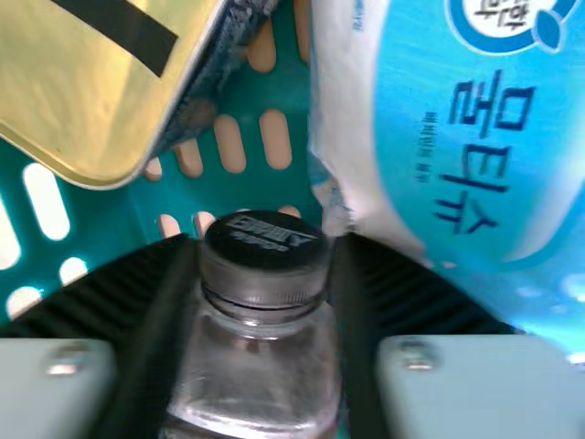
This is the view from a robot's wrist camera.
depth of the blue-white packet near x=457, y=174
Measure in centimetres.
8.2 centimetres from the camera.
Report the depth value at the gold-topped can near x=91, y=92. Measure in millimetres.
Estimated at 83 millimetres.
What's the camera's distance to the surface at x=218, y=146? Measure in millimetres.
Its depth is about 135 millimetres.
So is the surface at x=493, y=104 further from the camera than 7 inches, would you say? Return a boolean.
false
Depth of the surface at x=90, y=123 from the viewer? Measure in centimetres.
Maybe 8.6 centimetres.
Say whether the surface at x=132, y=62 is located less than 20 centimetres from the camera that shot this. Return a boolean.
true
